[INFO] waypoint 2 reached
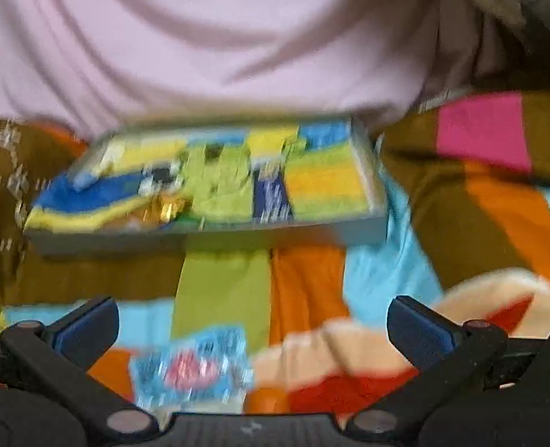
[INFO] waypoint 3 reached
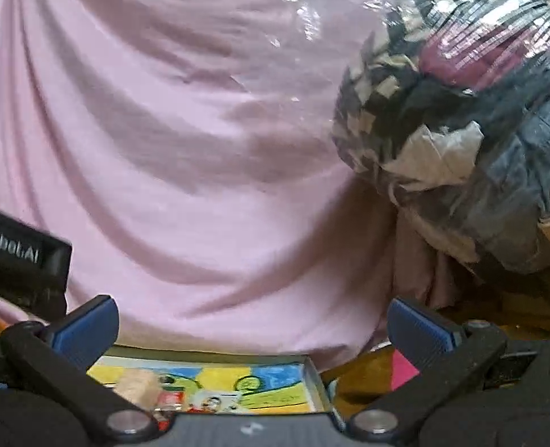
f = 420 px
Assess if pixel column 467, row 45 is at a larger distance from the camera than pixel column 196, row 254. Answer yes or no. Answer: no
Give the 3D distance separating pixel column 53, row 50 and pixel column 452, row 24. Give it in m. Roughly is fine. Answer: about 0.61 metres
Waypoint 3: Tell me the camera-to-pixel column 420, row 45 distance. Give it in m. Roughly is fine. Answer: about 0.39 metres
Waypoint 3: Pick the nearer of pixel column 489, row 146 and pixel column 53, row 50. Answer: pixel column 489, row 146
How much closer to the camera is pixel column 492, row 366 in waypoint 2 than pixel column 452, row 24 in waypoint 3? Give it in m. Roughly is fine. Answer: 0.30 metres
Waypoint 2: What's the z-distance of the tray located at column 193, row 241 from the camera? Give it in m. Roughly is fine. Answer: about 0.36 metres
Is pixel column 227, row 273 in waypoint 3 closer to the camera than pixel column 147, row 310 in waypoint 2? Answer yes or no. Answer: no
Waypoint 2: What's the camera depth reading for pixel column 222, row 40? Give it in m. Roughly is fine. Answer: about 0.52 metres
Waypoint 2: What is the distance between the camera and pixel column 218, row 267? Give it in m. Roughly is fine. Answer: about 0.36 metres
